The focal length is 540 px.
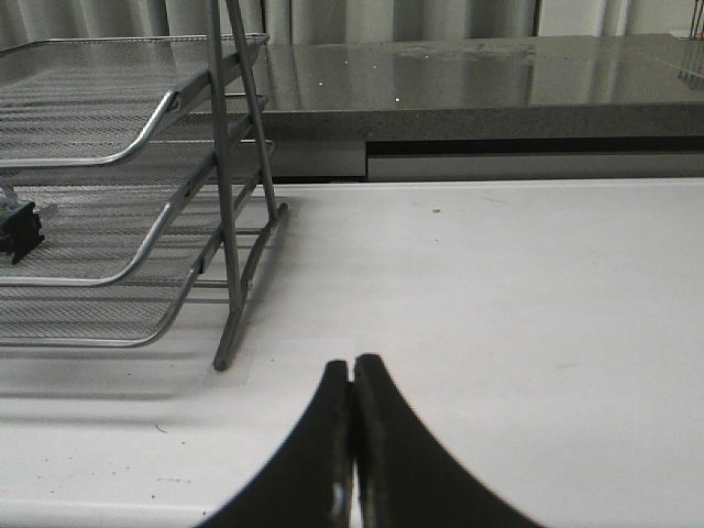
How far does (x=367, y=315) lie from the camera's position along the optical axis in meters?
0.441

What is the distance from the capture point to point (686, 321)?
41.8 cm

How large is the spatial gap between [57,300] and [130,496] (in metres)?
0.229

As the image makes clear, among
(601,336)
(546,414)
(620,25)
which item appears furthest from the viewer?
(620,25)

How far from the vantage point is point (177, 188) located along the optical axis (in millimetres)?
355

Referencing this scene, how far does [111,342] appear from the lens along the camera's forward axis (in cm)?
34.7

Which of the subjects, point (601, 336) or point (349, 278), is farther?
point (349, 278)

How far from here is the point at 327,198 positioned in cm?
65.2

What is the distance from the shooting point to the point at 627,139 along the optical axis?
651 mm

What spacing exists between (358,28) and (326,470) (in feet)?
4.077

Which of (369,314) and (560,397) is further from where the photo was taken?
(369,314)

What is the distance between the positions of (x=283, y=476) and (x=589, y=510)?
10.65 inches

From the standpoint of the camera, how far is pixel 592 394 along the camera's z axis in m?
0.354

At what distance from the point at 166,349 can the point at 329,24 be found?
0.990 metres

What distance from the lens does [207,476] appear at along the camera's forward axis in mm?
310

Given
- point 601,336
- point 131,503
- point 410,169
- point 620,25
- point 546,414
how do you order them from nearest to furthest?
point 131,503 < point 546,414 < point 601,336 < point 410,169 < point 620,25

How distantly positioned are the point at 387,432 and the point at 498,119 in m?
0.609

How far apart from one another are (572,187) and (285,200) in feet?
1.131

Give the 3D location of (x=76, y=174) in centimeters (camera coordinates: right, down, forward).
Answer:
(-15.7, -4.4, 31.6)

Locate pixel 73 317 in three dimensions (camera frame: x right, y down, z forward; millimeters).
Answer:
(-223, 53, 442)

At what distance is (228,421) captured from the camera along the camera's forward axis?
0.346m

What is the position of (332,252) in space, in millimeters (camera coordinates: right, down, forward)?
(-16, 1, 536)
